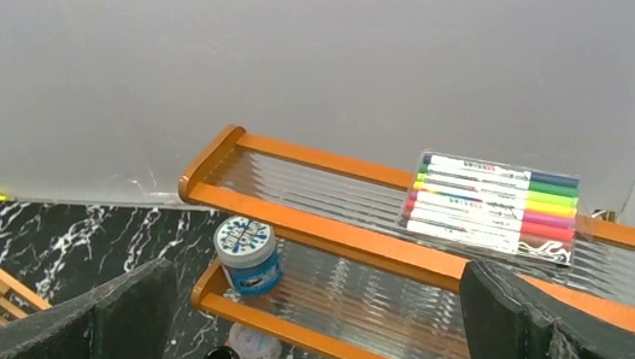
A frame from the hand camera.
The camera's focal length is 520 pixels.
Need to know the nearer one: point x=254, y=292 or point x=109, y=178. Reply in plain English.
Answer: Of point x=254, y=292 and point x=109, y=178, the lower depth value goes to point x=254, y=292.
Work out which of point x=483, y=236 and point x=287, y=69 is closer to the camera. Reply in plain English.
Answer: Out of point x=483, y=236 and point x=287, y=69, closest to the camera is point x=483, y=236.
Point x=470, y=269 is less than 80 mm from camera, true?
Answer: nope
Tell which is farther away: point x=513, y=52 or point x=153, y=118. Reply in plain English.
Answer: Comparing point x=513, y=52 with point x=153, y=118, the object at greater depth is point x=153, y=118.
Could you work out the distance between point x=109, y=178 and point x=153, y=118? Reply in plain English.
Answer: The estimated distance from point x=153, y=118 to point x=109, y=178 is 184 mm.
